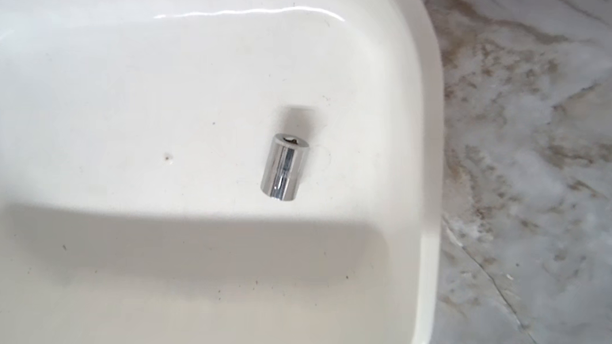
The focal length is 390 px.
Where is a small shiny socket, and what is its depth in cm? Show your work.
Position in the image: (289, 148)
Edge pixels: (275, 198), (292, 135)
Apparent span = √((292 − 275)² + (198 − 135)²) = 65 px
True span ≈ 3.0 cm
Depth = focal length × true span ÷ apparent span = 390 × 3.0 ÷ 65 = 18.0 cm
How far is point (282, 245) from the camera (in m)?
0.20
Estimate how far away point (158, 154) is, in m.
0.20
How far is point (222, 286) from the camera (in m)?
0.21
